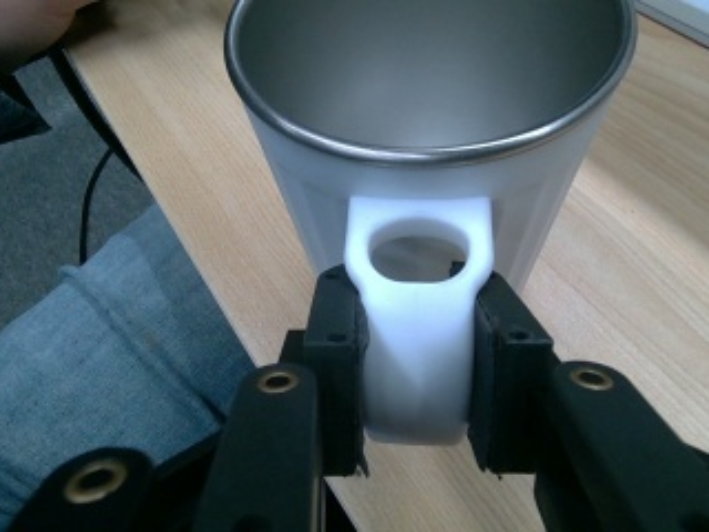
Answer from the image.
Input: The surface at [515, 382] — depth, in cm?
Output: Approx. 7.1cm
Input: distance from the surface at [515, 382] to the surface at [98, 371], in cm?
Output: Approx. 21.7cm
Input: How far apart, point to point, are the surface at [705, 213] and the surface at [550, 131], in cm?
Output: Approx. 15.8cm
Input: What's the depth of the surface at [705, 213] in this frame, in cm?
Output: Approx. 18.5cm
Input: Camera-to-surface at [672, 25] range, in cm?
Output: Approx. 23.7cm
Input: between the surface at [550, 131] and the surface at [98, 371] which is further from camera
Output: The surface at [98, 371]
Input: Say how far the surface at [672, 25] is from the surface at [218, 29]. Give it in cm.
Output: Approx. 24.3cm
